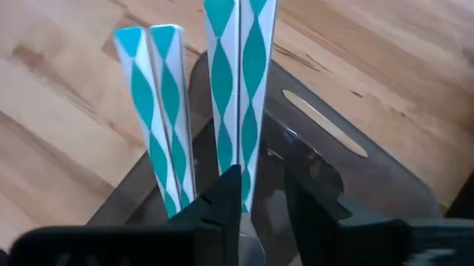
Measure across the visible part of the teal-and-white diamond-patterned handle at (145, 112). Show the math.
Actual span ≈ 9.4 cm
Edges: (128, 28), (163, 201)
Apparent span = √((163 − 128)² + (201 − 28)²) = 177 px
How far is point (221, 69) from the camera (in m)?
0.105
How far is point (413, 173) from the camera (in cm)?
18.7
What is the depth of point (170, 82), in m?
0.121
